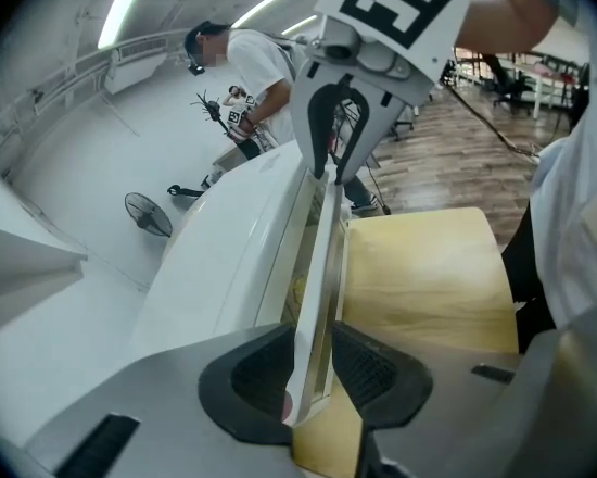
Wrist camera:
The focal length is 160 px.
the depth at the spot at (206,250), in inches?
around 7.2 inches
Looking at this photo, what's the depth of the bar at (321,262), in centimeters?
around 12.3 centimeters
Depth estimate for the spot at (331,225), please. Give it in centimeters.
around 13.9 centimeters
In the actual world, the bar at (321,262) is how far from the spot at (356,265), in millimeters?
around 279 millimeters
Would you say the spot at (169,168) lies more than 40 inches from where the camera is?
yes
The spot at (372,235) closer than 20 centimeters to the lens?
no
